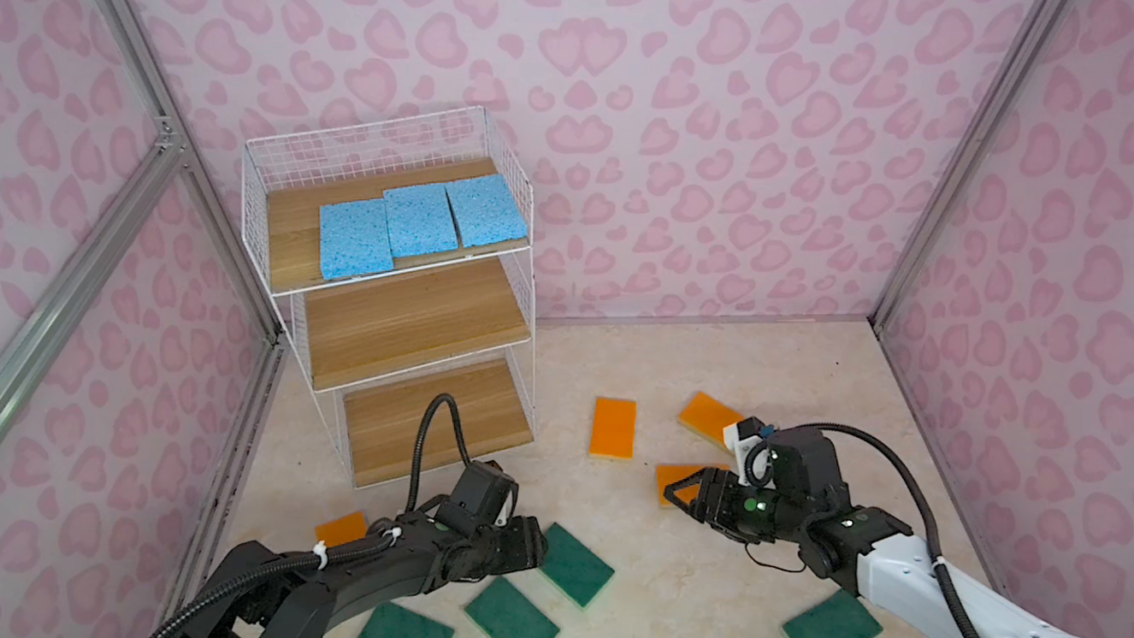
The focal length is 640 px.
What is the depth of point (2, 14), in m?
0.675
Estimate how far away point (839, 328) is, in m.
1.230
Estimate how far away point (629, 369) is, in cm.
115.8
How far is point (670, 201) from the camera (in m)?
1.075
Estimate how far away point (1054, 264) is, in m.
0.864
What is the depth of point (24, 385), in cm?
65.8
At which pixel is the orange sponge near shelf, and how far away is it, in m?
(613, 422), 1.073 m
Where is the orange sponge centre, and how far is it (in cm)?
(687, 493), 81.5 cm
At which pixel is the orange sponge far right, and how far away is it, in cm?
(704, 413), 108.6 cm
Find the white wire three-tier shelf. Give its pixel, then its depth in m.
(400, 250), 0.718 m
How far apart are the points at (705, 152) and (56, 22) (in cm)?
85.9
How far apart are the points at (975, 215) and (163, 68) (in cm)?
123.3
